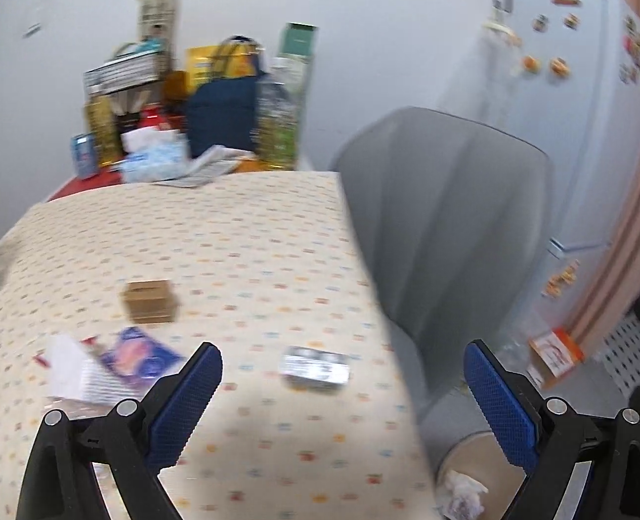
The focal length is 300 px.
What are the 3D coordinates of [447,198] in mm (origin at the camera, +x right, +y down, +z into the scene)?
(245, -120, 543)

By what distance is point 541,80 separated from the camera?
2.135ft

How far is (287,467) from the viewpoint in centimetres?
16.5

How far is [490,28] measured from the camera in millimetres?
729

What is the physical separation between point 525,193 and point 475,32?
2.878ft

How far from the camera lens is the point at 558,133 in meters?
0.655

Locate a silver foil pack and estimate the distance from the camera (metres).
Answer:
(315, 368), 0.200 metres

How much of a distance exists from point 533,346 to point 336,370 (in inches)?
47.19

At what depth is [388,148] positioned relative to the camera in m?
0.609

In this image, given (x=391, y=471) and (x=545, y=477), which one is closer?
(x=545, y=477)

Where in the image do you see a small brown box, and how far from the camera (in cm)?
[149, 301], 24.1 cm

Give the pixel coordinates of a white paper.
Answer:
[69, 368]

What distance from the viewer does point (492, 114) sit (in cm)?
89.0

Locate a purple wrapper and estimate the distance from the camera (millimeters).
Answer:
(139, 355), 202 millimeters

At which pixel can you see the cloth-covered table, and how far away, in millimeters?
[252,239], 381 millimeters

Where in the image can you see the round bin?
(482, 452)

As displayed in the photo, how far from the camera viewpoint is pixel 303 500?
14.6 cm

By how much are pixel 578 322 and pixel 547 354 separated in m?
0.260

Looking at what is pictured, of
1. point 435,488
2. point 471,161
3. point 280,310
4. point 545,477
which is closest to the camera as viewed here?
point 545,477

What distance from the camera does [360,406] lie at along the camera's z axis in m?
0.206

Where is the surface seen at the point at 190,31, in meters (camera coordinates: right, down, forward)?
(-0.421, -0.708, 0.688)

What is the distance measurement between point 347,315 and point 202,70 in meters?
0.746

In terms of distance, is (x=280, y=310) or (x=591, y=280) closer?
(x=280, y=310)
